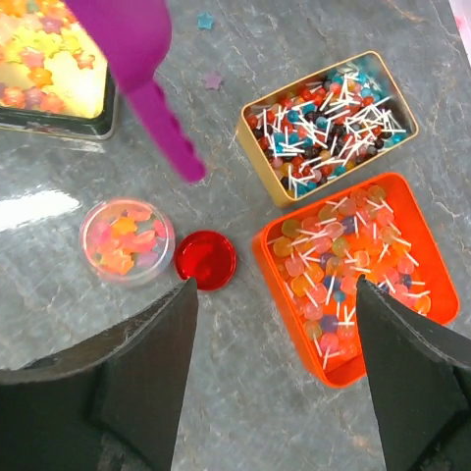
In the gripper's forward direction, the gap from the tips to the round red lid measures 172 mm.
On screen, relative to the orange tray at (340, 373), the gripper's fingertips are higher.
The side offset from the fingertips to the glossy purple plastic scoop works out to 74 mm to the left.
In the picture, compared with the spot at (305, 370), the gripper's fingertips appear higher.
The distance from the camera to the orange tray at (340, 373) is 416 mm.
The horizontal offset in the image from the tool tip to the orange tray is 67 mm to the right.
